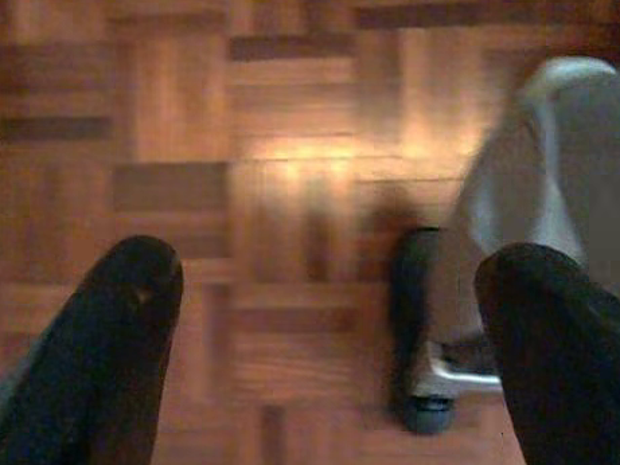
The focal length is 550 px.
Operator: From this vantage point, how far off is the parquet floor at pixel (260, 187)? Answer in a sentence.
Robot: Measured from the camera, the parquet floor at pixel (260, 187) is 57.3 cm away.
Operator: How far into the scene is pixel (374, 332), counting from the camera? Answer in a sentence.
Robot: Judging by eye, pixel (374, 332) is 57.4 cm from the camera.
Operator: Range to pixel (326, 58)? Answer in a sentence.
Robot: Pixel (326, 58) lies at roughly 56.7 cm from the camera.
